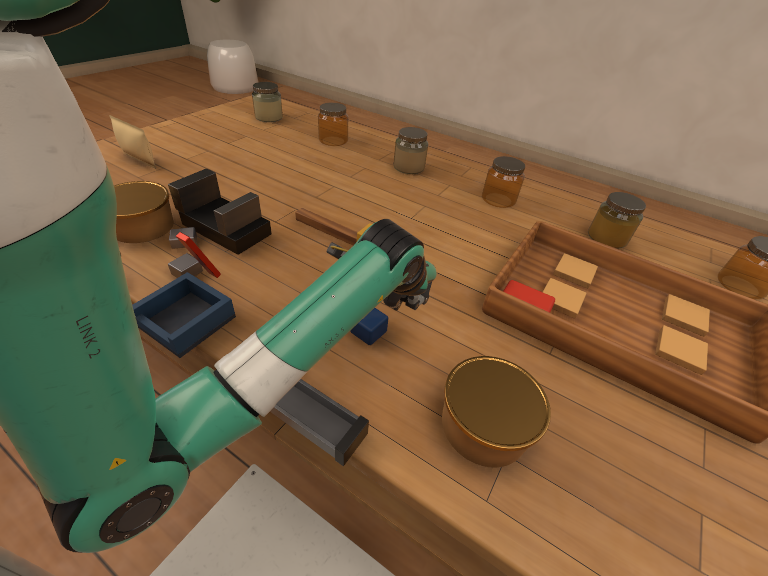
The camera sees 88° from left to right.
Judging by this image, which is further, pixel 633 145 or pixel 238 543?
pixel 633 145

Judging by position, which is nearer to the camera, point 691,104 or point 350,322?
point 350,322

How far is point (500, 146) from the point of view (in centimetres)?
346.1

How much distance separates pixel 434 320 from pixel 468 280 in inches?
6.99

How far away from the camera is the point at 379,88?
12.881 ft

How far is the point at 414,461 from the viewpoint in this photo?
0.668 m

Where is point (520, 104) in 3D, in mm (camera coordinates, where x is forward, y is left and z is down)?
(3305, -1124, -1511)

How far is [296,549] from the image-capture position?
940mm

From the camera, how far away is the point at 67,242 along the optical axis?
19.9cm

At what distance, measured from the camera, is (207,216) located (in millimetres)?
1068

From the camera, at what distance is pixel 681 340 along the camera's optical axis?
877 mm

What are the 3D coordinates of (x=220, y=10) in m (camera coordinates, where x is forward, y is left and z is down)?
(4.481, 1.825, -3.098)

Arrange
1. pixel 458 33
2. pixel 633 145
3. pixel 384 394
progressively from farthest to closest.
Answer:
pixel 458 33 → pixel 633 145 → pixel 384 394

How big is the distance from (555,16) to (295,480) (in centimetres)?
336.2

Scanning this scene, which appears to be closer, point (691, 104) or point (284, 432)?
point (284, 432)

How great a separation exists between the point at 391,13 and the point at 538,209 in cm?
306.3

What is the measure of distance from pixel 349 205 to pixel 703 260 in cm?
105.5

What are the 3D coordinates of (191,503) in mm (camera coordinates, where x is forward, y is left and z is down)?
(1267, 607, 680)

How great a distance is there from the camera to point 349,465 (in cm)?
100.3

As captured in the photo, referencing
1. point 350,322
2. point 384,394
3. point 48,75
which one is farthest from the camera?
point 384,394

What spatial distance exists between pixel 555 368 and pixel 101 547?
77.6cm

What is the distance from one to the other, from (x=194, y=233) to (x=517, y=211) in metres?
0.963

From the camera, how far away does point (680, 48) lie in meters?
2.600
